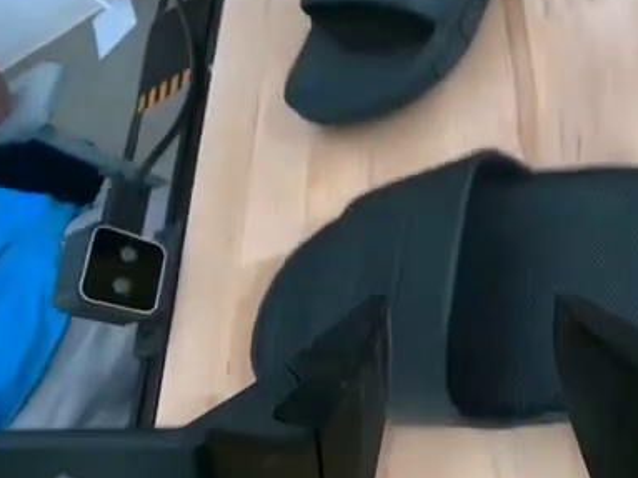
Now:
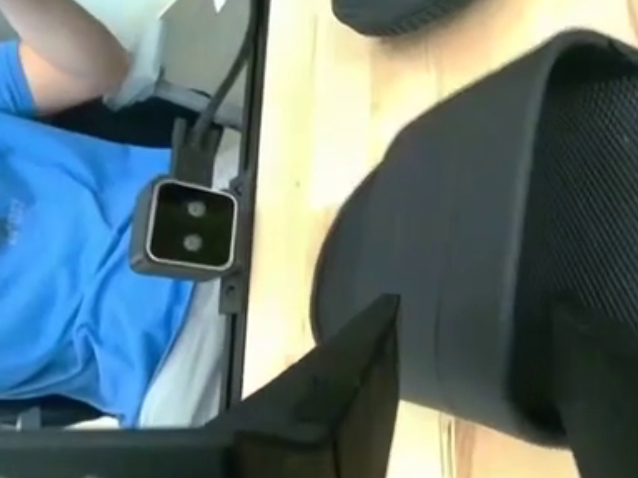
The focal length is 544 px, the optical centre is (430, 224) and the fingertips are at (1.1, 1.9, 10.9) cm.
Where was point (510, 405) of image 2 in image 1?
[455, 409]
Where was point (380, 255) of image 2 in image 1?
[333, 298]
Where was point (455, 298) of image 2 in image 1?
[401, 329]
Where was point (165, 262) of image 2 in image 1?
[96, 302]
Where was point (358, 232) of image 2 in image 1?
[306, 277]
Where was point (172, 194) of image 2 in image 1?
[106, 239]
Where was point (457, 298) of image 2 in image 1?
[403, 329]
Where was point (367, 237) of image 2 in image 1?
[316, 280]
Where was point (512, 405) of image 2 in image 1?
[456, 409]
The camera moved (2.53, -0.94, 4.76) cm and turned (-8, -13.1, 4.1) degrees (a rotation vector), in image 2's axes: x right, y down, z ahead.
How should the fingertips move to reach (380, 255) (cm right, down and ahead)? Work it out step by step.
Match in image 1: (333, 298)
Lens distortion: small
Corrected for the turn = (333, 298) rotated by (8, 13.1, -4.1) degrees = (462, 223)
Disparity in x = 462 - 380 = 82 px
Pixels from centre = 462 - 430 = 32 px
Depth = (focal length * move right - pixels from centre * move ahead) / disparity = (544 * 2.53 - 32 * 4.76) / 82 = (1376.32 - 152.32) / 82 = 1224 / 82 = 14.9 cm
Right of the camera = (x - centre x) * depth / focal length = (380 - 430) * 14.9 / 544 = -1.4 cm
Down from the camera = (y - centre y) * depth / focal length = (255 - 224) * 14.9 / 544 = 0.8 cm
From the fingertips = (right, down, depth) - fingertips = (-1.4, 0.8, 14.9) - (1.1, 1.9, 10.9) = (-2.5, -1.1, 4.0) cm
Would closing now pinch that exact spot? no
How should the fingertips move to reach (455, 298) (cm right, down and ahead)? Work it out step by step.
Match in image 1: (401, 329)
Lens distortion: small
Corrected for the turn = (401, 329) rotated by (8, 13.1, -4.1) degrees = (531, 250)
Disparity in x = 531 - 455 = 76 px
Pixels from centre = 531 - 430 = 101 px
Depth = (focal length * move right - pixels from centre * move ahead) / disparity = (544 * 2.53 - 101 * 4.76) / 76 = (1376.32 - 480.76) / 76 = 895.56 / 76 = 11.8 cm
Right of the camera = (x - centre x) * depth / focal length = (455 - 430) * 11.8 / 544 = 0.5 cm
Down from the camera = (y - centre y) * depth / focal length = (298 - 224) * 11.8 / 544 = 1.6 cm
From the fingertips = (right, down, depth) - fingertips = (0.5, 1.6, 11.8) - (1.1, 1.9, 10.9) = (-0.6, -0.3, 0.9) cm
Would closing now pinch that exact spot? maybe
